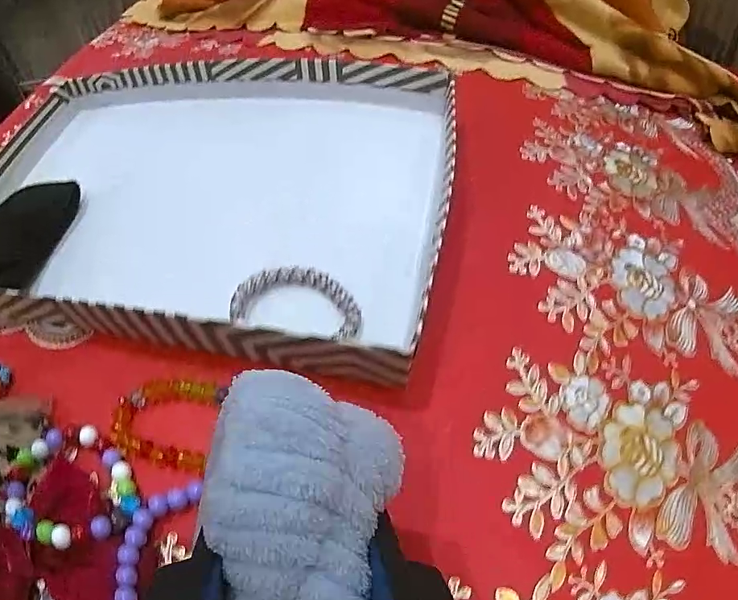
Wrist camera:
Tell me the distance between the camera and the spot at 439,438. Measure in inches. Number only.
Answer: 8.4
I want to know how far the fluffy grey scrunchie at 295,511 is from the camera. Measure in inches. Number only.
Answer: 3.4
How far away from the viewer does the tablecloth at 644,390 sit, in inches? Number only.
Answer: 9.0
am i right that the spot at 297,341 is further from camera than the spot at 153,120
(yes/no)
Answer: no
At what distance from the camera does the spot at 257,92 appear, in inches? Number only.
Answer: 14.0
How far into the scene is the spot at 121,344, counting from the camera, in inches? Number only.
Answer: 9.4
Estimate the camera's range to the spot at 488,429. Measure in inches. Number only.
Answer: 8.5
